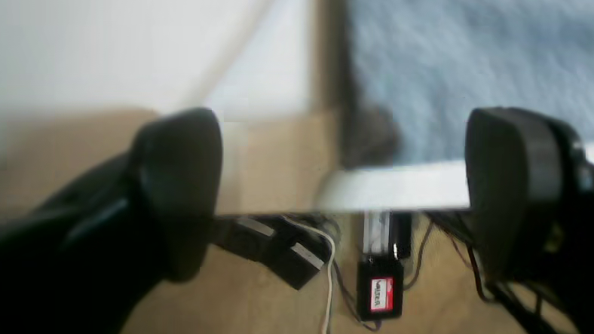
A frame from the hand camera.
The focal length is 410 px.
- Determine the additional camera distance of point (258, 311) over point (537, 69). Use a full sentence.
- Along the optical axis, point (258, 311) lies beyond point (537, 69) by 69.7 cm.
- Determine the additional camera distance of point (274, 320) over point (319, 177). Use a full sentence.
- Along the optical axis, point (274, 320) lies beyond point (319, 177) by 71.1 cm.
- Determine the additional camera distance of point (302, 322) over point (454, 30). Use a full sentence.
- Along the optical axis, point (302, 322) lies beyond point (454, 30) by 72.0 cm.
